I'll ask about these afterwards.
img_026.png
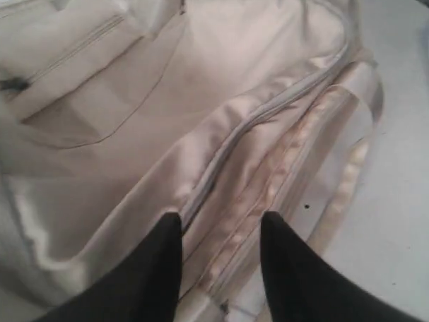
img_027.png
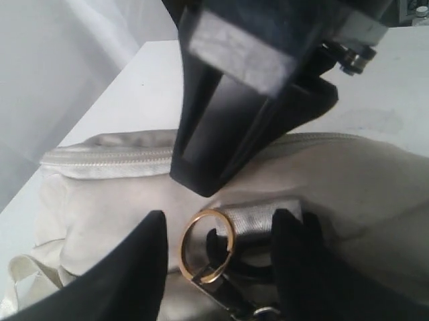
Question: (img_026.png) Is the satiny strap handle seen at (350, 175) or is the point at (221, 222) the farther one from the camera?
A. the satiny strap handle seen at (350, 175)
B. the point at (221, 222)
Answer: A

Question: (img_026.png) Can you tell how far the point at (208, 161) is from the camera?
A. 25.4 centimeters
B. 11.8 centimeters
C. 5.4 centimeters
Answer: A

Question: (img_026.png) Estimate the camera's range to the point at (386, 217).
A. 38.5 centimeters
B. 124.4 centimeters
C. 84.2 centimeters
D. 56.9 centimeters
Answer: A

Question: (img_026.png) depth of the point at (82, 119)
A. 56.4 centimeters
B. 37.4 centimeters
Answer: B

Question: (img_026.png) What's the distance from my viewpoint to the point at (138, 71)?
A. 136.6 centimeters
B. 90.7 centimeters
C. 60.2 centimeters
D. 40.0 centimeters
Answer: D

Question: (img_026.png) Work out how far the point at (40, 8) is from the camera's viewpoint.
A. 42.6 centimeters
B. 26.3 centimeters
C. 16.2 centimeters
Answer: A

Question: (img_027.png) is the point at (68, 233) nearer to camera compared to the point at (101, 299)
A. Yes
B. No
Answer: B

